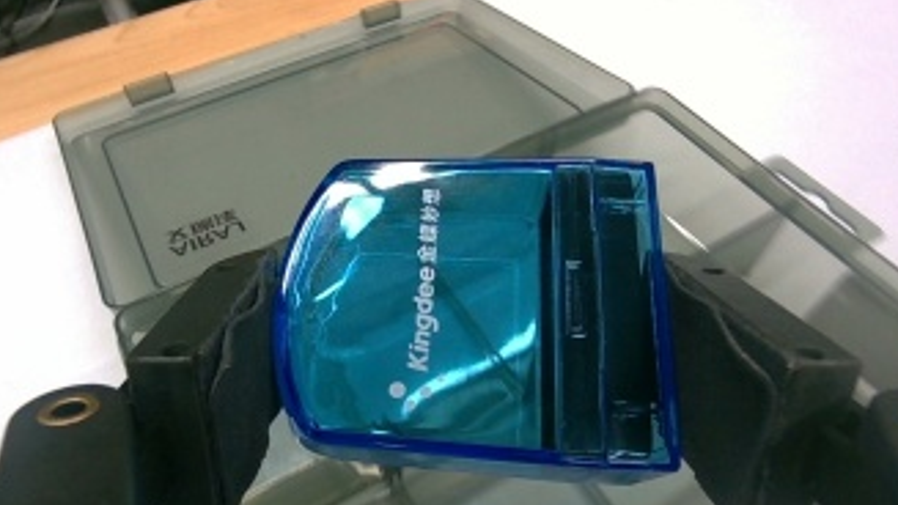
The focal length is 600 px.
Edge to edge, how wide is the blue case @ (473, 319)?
6.2cm

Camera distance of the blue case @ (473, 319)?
9.4cm

